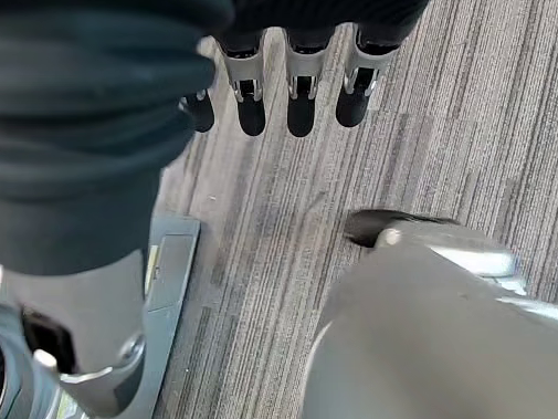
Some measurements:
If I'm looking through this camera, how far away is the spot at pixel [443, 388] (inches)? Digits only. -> 3.3
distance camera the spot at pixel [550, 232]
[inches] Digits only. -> 20.7
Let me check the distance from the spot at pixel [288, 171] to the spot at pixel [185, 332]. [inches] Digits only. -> 14.9
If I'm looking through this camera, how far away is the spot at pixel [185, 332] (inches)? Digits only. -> 27.1
